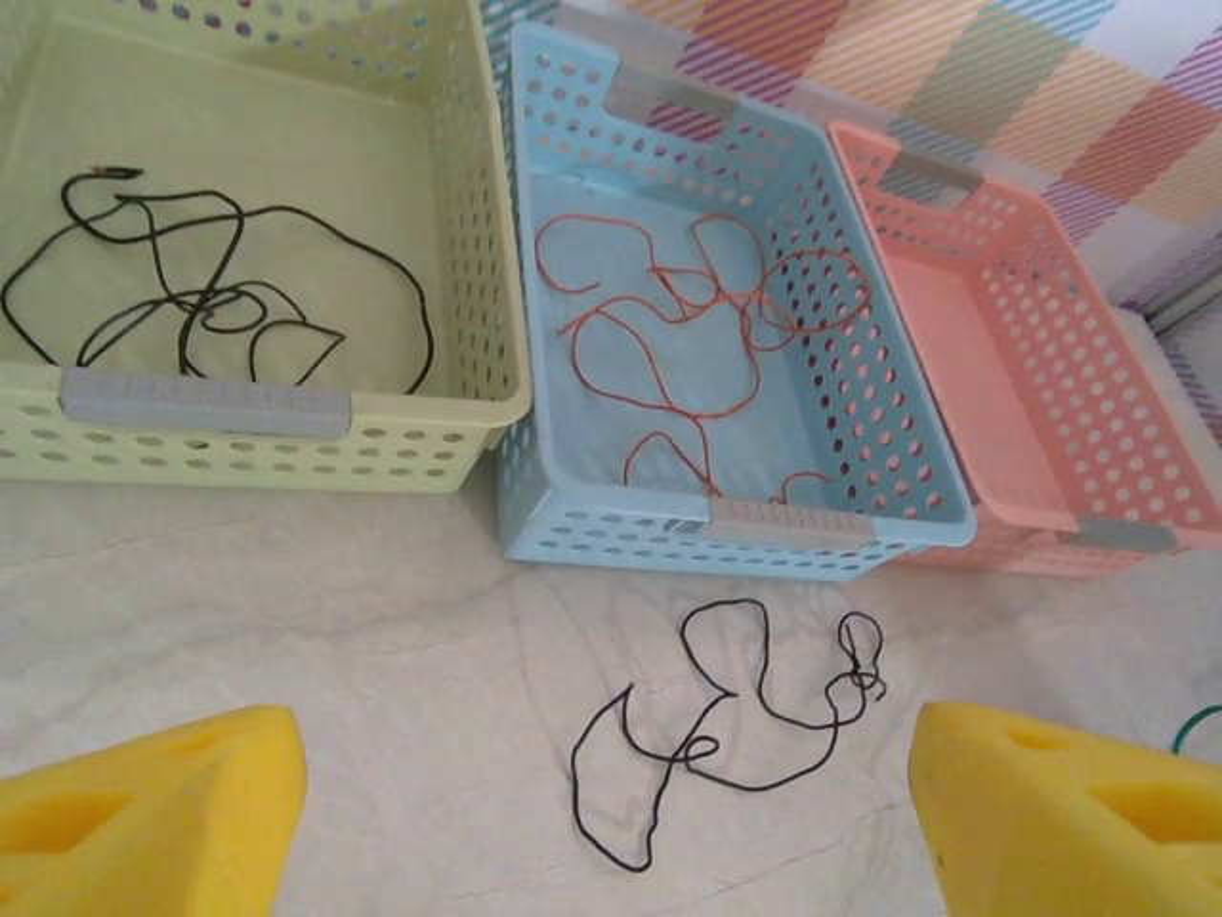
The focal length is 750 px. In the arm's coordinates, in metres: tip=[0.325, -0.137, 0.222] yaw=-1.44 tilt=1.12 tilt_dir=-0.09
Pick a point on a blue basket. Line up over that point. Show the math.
Blue basket: pixel (842, 409)
Going straight down, the gripper lands at: (351, 897)
Error right in the picture ≈ 0.216 m
Error up in the picture ≈ 0.240 m
Picture right, in the arm's axes = (cos(yaw), sin(yaw)) = (cos(-1.44), sin(-1.44)) = (0.130, -0.991)
Picture up, in the arm's axes = (-sin(yaw), cos(yaw)) = (0.991, 0.130)
Move = error right × picture right + error up × picture up = 0.216 × (0.130, -0.991) + 0.240 × (0.991, 0.130) = (0.266, -0.183) m
Target = tip + move = (0.325, -0.137) + (0.266, -0.183) = (0.591, -0.320) m
Distance to move = √(0.266² + (-0.183)²) = 0.323 m
Lined up before moving (within 0.02 m)? 0.323 ≥ 0.02, so no
